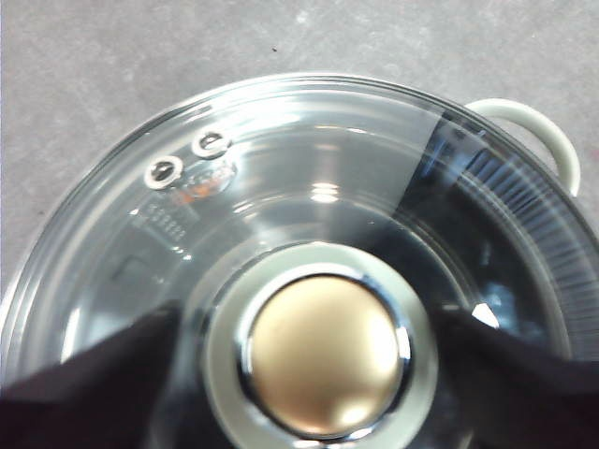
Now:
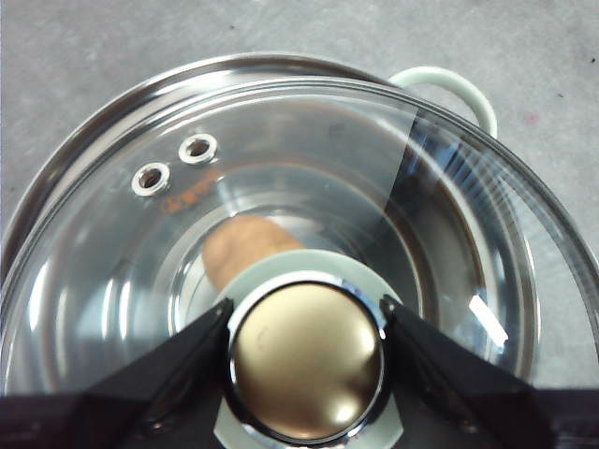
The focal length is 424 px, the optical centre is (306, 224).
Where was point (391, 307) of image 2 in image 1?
on the gripper
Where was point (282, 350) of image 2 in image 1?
moved
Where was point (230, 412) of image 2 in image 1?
moved
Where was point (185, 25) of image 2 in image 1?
[226, 47]
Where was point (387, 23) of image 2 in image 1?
[439, 48]
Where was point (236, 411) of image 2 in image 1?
moved
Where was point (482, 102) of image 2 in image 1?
[563, 143]
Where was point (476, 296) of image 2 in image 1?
hidden
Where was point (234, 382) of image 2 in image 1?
moved
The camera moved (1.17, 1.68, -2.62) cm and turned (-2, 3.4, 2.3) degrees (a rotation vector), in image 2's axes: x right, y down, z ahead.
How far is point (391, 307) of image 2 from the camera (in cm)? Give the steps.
Match in image 1: it moves with the camera, so can't triangulate
Depth by eye ≈ 12.0 cm
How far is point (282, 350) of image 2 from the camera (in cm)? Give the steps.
Match in image 1: it moved, so can't triangulate
Depth by eye ≈ 10.5 cm
